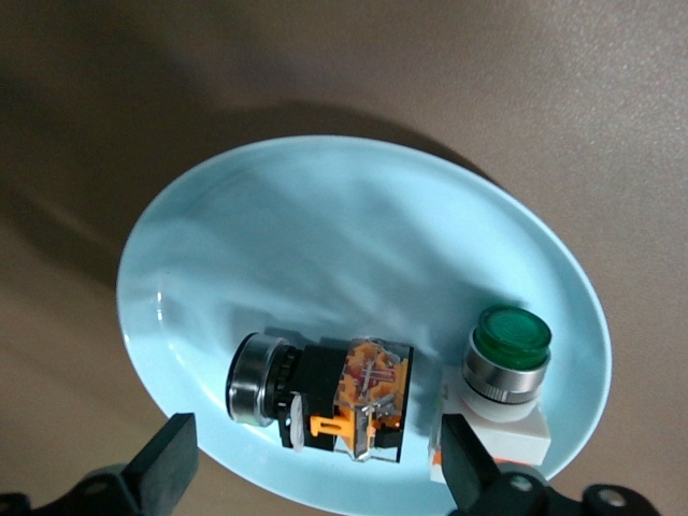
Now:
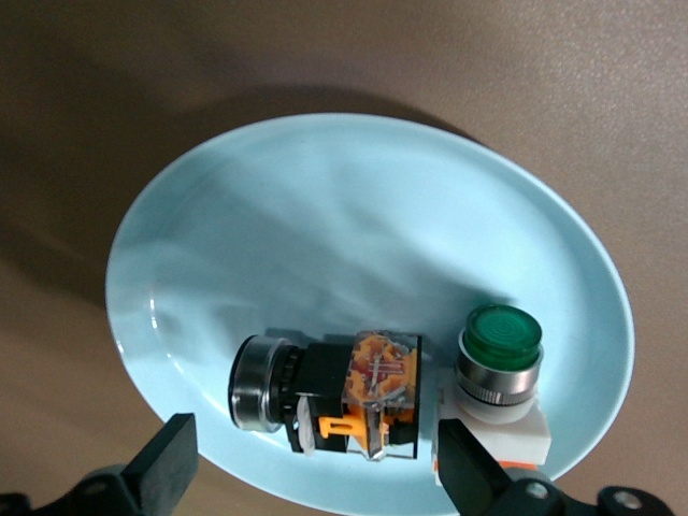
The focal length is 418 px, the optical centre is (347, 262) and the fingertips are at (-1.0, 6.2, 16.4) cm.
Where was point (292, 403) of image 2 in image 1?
[286, 401]
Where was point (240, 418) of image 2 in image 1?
[235, 411]
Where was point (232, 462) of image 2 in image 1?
[224, 453]
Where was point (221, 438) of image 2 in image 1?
[215, 428]
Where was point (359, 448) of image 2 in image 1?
[346, 448]
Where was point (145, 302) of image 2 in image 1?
[153, 295]
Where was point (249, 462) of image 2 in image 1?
[240, 454]
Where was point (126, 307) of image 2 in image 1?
[134, 298]
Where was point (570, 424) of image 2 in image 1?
[562, 427]
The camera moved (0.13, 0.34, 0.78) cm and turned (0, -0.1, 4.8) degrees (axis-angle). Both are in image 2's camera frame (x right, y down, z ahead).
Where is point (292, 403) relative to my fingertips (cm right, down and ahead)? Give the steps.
Same point in image 1: (286, 401)
Lens distortion: small
Corrected for the turn = (286, 401) rotated by (0, 0.1, -4.8) degrees = (299, 406)
Parallax in x = 299 - 292 = 7 px, too small to triangulate
Depth ≈ 13.9 cm
Right of the camera = (x - centre x) · depth / focal length = (292 - 347) · 13.9 / 418 = -1.8 cm
Down from the camera = (y - centre y) · depth / focal length = (403 - 262) · 13.9 / 418 = 4.7 cm
Offset = (right, down, depth) - fingertips = (-1.8, 4.7, 13.9) - (-1.0, 6.2, 16.4) = (-0.8, -1.5, -2.5) cm
Between the fingers? maybe
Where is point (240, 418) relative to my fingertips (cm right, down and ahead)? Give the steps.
Same point in image 1: (235, 411)
Lens distortion: small, but there's too little parallax to triangulate reliably
Depth ≈ 14.5 cm
Right of the camera = (x - centre x) · depth / focal length = (240 - 347) · 14.5 / 418 = -3.7 cm
Down from the camera = (y - centre y) · depth / focal length = (418 - 262) · 14.5 / 418 = 5.4 cm
Offset = (right, down, depth) - fingertips = (-3.7, 5.4, 14.5) - (-1.0, 6.2, 16.4) = (-2.7, -0.8, -1.9) cm
Between the fingers? maybe
